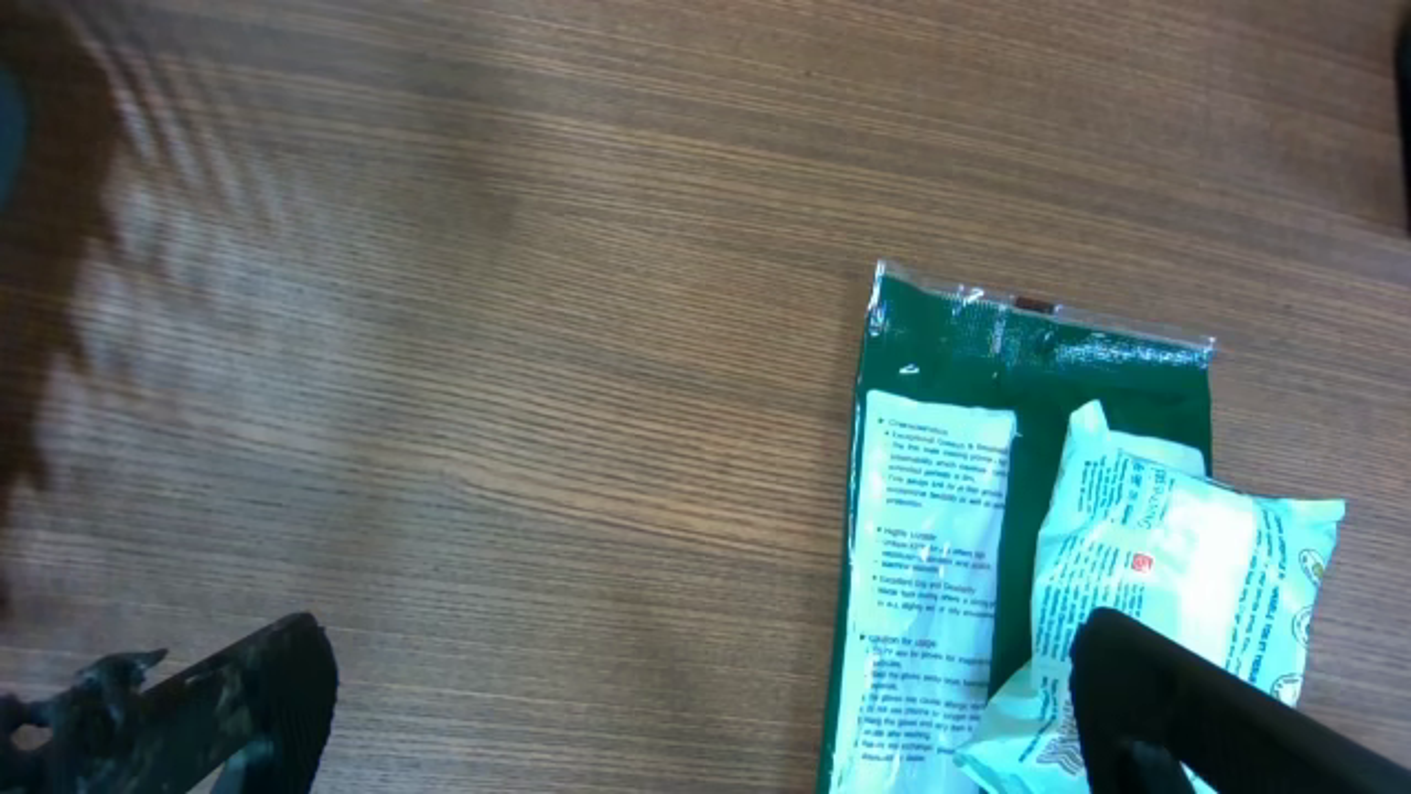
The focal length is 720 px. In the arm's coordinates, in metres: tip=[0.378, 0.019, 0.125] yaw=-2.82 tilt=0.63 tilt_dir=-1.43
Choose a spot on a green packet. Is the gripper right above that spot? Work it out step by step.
Green packet: at (986, 362)
Going straight down, the gripper lands at: (649, 574)
Gap right in the image ≈ 0.113 m
Gap up in the image ≈ 0.071 m
Image right, in the arm's axes = (cos(yaw), sin(yaw)) = (cos(-2.82), sin(-2.82)) = (-0.949, -0.316)
Image up, in the arm's axes = (-sin(yaw), cos(yaw)) = (0.316, -0.949)
Move = gap right * image right + gap up * image up = 0.113 * (-0.949, -0.316) + 0.071 * (0.316, -0.949) = (-0.085, -0.103) m
Goal = tip + move = (0.378, 0.019) + (-0.085, -0.103) = (0.293, -0.084) m
Length of the move = sqrt((-0.085)^2 + (-0.103)^2) = 0.134 m
Lined up (within 0.02 m)? 0.134 >= 0.02, so no
